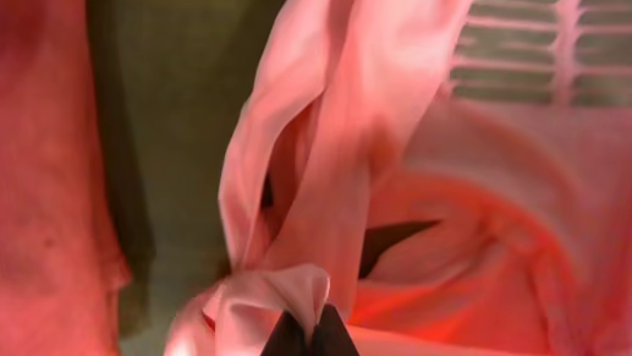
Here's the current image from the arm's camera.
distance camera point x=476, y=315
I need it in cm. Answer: 22.6
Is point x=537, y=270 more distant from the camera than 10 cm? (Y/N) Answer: Y
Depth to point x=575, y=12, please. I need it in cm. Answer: 22.7
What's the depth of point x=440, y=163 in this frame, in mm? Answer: 218
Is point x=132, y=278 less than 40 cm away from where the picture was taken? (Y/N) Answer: Y
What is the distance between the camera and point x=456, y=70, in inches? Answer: 8.7
